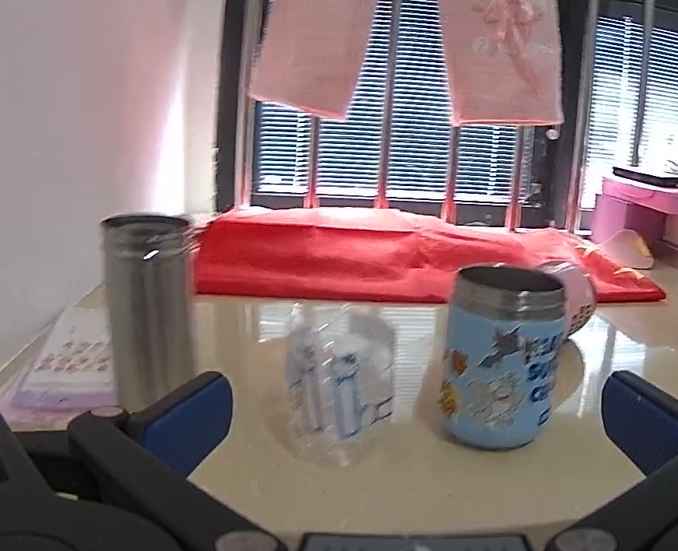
In the real scene, the point at (x=584, y=4) and the point at (x=318, y=98) are separated by 58.2 cm, point to point.
The estimated depth of the point at (x=354, y=426) from the camera is 35.1 cm.
The camera is separated from the point at (x=81, y=236) by 65.2 cm.
Along the camera's viewing axis, the point at (x=529, y=121) is 95.5 cm out.
